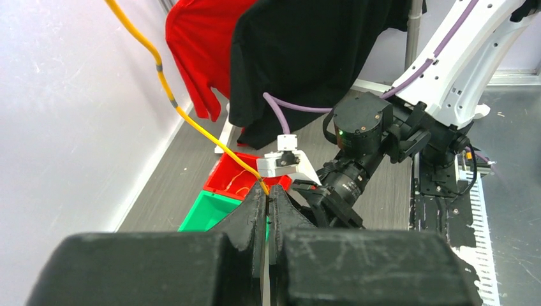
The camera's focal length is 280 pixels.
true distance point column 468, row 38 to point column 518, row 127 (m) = 0.450
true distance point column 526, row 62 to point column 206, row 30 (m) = 0.798
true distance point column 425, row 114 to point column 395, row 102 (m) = 0.042
